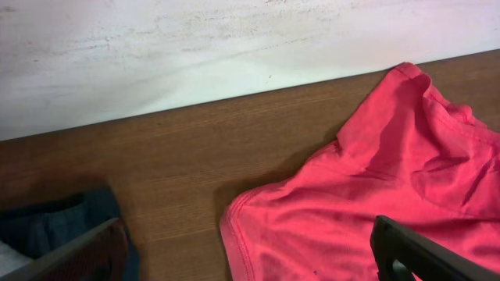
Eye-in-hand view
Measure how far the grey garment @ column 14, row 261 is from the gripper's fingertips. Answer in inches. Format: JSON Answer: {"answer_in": 9.2}
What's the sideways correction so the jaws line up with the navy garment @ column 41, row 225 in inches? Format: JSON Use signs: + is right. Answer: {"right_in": -7.3}
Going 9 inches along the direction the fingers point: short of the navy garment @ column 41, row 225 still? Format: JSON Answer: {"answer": false}
